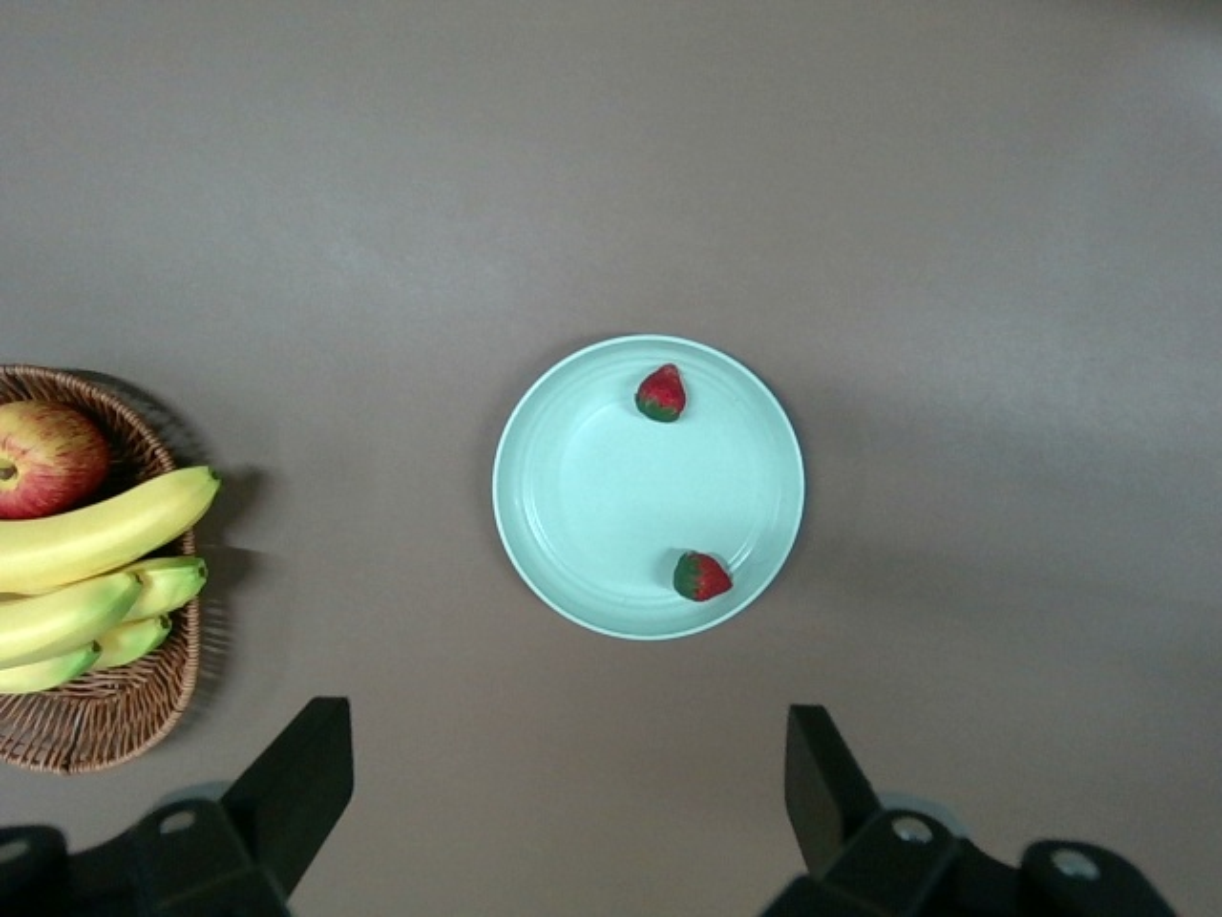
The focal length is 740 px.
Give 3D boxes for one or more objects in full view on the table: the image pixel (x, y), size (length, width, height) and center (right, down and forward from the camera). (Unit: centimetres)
- light blue plate: [596, 503], [19.4, 19.4, 2.0], [2.5, 2.0, 48.8] cm

